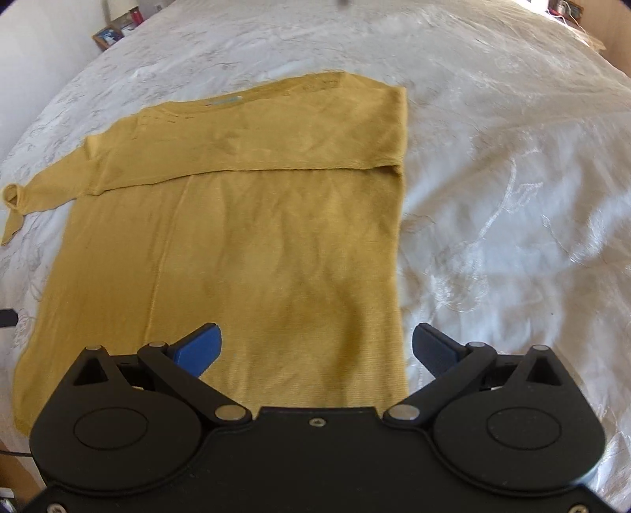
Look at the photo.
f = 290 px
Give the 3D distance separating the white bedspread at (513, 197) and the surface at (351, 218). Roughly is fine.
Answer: Roughly 14 centimeters.
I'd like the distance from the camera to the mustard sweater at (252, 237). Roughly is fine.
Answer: 21 centimeters or so.
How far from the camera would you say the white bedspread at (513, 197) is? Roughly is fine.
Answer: Close to 20 centimeters.
